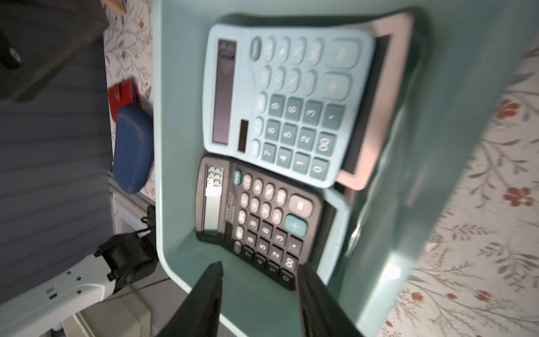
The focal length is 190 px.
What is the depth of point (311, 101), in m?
0.162
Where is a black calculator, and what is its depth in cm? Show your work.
Position in the image: (259, 214)
Endpoints: (196, 196), (313, 244)
Apparent span = √((313 - 196)² + (244 - 196)²) = 126 px
Actual span ≈ 14.8 cm
Depth = focal length × actual span / apparent span = 190 × 14.8 / 126 = 22.3 cm
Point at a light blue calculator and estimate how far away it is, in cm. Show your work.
Position in the image: (285, 77)
Endpoints: (204, 77), (357, 112)
Apparent span = √((357 - 204)² + (112 - 77)²) = 157 px
Actual span ≈ 14.9 cm
Depth = focal length × actual span / apparent span = 190 × 14.9 / 157 = 18.0 cm
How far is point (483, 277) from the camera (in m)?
0.197
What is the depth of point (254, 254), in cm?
23.3
